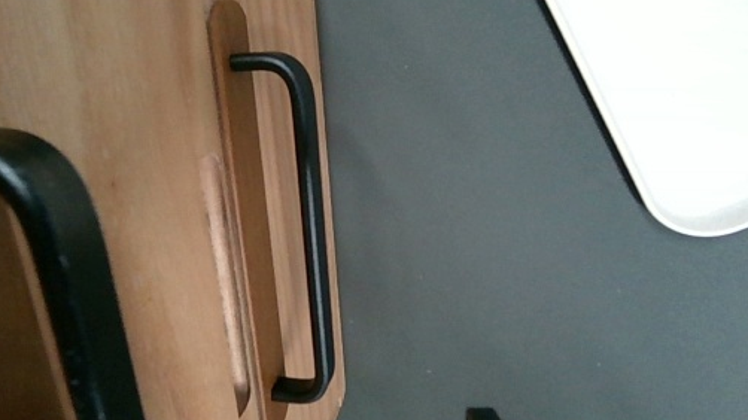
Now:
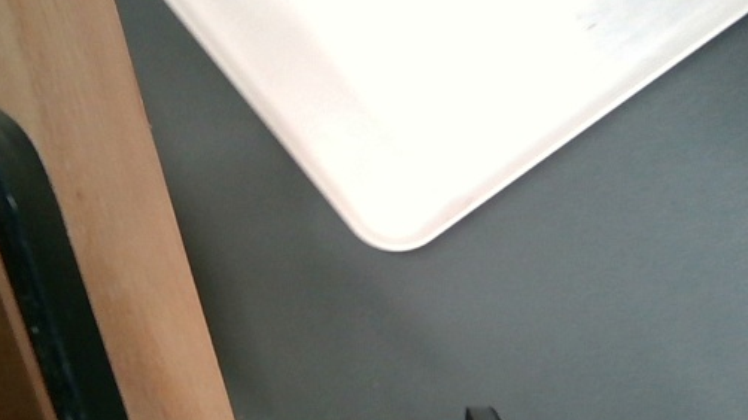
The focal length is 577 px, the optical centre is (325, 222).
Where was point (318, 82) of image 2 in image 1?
[650, 27]
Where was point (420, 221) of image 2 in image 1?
[720, 205]
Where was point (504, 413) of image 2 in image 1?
[738, 416]
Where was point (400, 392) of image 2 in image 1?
[624, 376]
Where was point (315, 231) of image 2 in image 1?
[584, 195]
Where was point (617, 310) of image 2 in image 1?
out of view
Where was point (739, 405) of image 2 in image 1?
out of view
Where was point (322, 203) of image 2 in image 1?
[605, 166]
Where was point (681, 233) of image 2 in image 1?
out of view
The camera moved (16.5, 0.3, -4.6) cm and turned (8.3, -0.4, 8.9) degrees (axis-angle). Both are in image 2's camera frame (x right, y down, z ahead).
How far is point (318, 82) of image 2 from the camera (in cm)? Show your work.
In image 1: (650, 27)
Lens distortion: small
Corrected for the turn = (650, 27) rotated by (-8.3, 0.4, -8.9) degrees = (615, 70)
Parallax in x = 615 − 318 = 297 px
Pixels from centre = 615 − 325 = 290 px
Depth = (focal length × move right − pixels from centre × move ahead) ÷ parallax = (577 × 16.5 − 290 × (-4.6)) ÷ 297 = (9520.5 − (-1334)) ÷ 297 = 10854.5 ÷ 297 = 36.5 cm
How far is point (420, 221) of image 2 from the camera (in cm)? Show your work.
In image 1: (720, 205)
Lens distortion: small
Corrected for the turn = (720, 205) rotated by (-8.3, 0.4, -8.9) degrees = (724, 227)
Parallax in x = 724 − 420 = 304 px
Pixels from centre = 724 − 325 = 399 px
Depth = (focal length × move right − pixels from centre × move ahead) ÷ parallax = (577 × 16.5 − 399 × (-4.6)) ÷ 304 = (9520.5 − (-1835.4)) ÷ 304 = 11355.9 ÷ 304 = 37.4 cm
